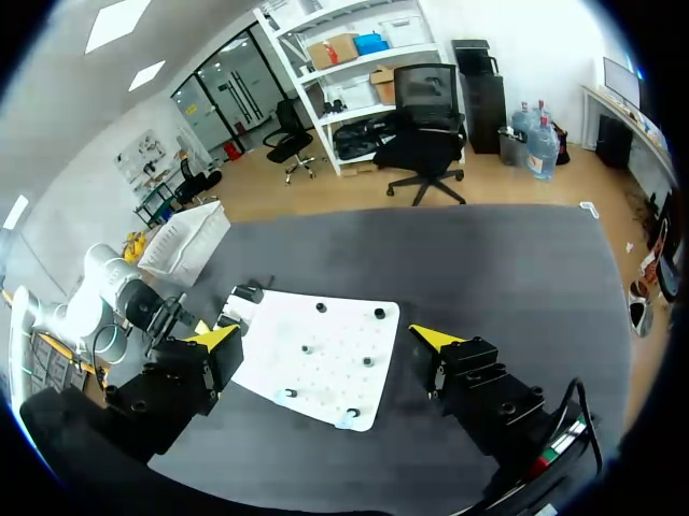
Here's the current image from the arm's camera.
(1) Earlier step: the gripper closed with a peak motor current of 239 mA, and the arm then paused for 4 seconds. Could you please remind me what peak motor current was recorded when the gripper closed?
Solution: 239 mA
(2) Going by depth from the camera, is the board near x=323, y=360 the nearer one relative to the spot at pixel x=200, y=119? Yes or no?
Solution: Yes.
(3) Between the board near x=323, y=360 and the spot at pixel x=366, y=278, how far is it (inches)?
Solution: 5.0
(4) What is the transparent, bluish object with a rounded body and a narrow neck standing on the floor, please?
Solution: A large water bottle
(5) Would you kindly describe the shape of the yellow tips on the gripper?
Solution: The yellow tips are roughly triangular.
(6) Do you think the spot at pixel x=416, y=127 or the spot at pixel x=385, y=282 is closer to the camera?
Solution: spot at pixel x=385, y=282
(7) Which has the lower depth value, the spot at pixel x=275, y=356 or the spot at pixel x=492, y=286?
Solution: spot at pixel x=492, y=286
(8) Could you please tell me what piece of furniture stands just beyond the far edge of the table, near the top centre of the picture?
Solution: A black office chair
